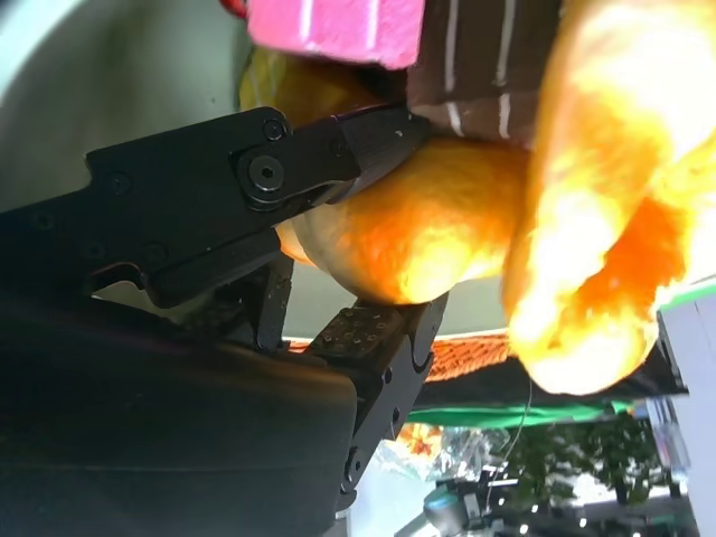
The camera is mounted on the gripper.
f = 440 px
point (377,500) range from camera - 174.7 cm
camera depth of point (256,163) - 7.8 cm
point (369,506) observed depth - 173.7 cm
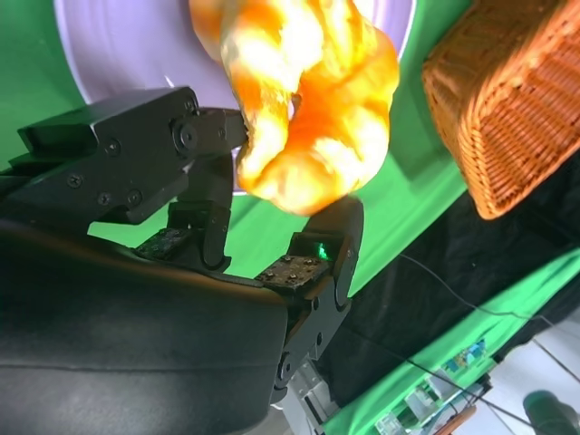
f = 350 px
point (330,359) range from camera - 81.0 cm
camera depth of point (517,170) - 35.2 cm
point (33,106) observed depth - 16.3 cm
